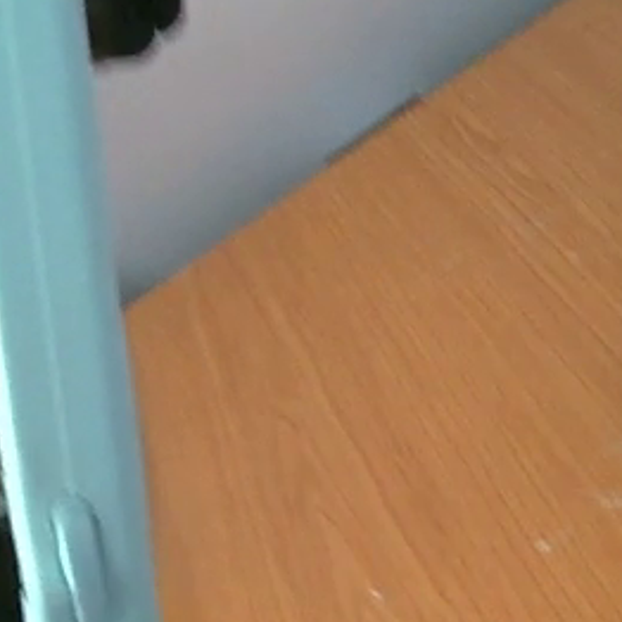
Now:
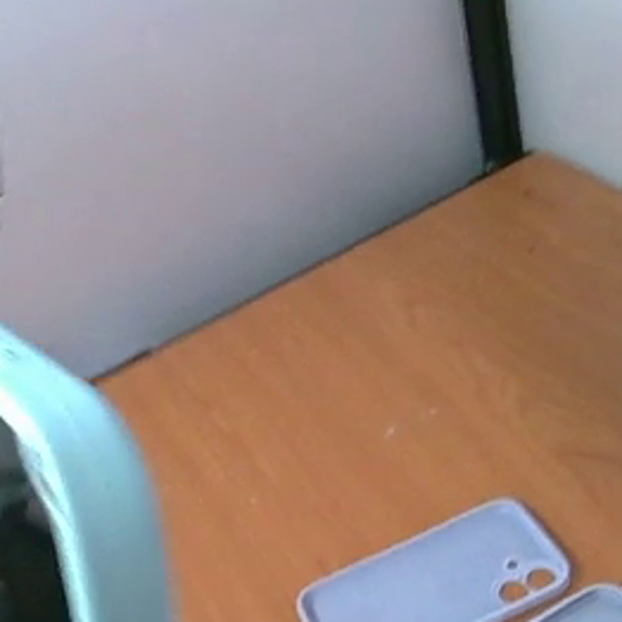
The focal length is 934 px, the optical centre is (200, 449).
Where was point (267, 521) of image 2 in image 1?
[594, 281]
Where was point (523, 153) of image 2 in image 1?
out of view
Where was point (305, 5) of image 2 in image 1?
out of view
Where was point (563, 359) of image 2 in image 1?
out of view
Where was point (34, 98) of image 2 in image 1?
out of view
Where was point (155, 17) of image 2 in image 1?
out of view
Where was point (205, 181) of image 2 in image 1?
out of view
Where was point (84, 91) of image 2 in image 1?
out of view
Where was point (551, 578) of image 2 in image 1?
out of view
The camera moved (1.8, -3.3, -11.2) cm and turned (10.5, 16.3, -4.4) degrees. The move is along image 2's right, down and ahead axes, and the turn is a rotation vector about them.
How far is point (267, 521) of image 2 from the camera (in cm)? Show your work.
In image 1: (594, 281)
Lens distortion: small
Without the rotation = (594, 281) rotated by (-10.5, -16.3, 4.4) degrees = (308, 479)
Disparity in y = 479 - 521 = -42 px
Pixels from centre = 479 - 449 = 30 px
Depth = (focal length * move down - pixels from centre * move ahead) / disparity = (934 * (-3.3) - 30 * (-11.2)) / (-42) = (-3082.2 - (-336)) / (-42) = -2746.2 / (-42) = 65.4 cm
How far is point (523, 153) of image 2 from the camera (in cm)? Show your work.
In image 1: out of view, so can't triangulate
Estimated depth: about 88.9 cm
